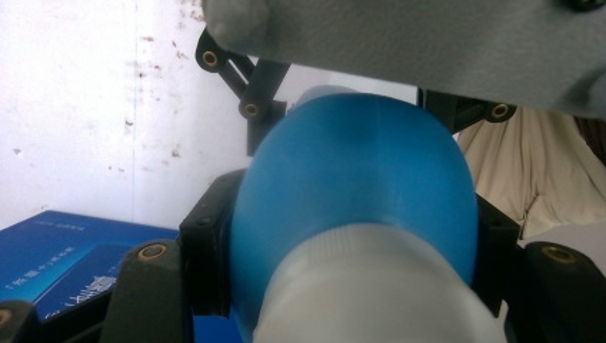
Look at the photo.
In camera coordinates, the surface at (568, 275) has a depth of 0.062 m.
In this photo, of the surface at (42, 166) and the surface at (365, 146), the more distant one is the surface at (42, 166).
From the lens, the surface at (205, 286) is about 0.077 m away.
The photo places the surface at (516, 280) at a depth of 0.070 m.
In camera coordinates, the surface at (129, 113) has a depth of 0.286 m.
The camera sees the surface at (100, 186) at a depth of 0.304 m.
